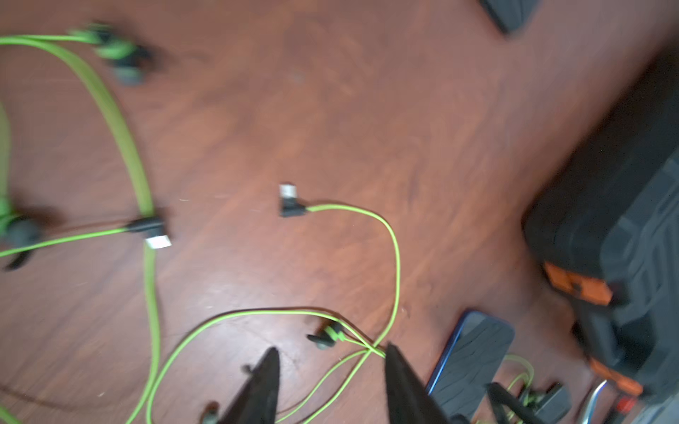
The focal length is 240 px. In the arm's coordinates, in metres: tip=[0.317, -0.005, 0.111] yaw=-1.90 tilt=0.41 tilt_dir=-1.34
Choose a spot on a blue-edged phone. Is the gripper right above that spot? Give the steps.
Blue-edged phone: pixel (477, 348)
Going straight down, the gripper lands at: (291, 255)
Offset right in the image ≈ 0.206 m
Offset up in the image ≈ -0.133 m
Image right, in the arm's axes = (cos(yaw), sin(yaw)) = (cos(-1.90), sin(-1.90)) = (-0.323, -0.946)
Image up, in the arm's axes = (-sin(yaw), cos(yaw)) = (0.946, -0.323)
Move = offset right × image right + offset up × image up = 0.206 × (-0.323, -0.946) + (-0.133) × (0.946, -0.323) = (-0.192, -0.152) m
Goal = tip + move = (0.317, -0.005) + (-0.192, -0.152) = (0.125, -0.157) m
Distance to move = √((-0.192)² + (-0.152)²) = 0.245 m
Lined up (within 0.02 m)? 0.245 ≥ 0.02, so no
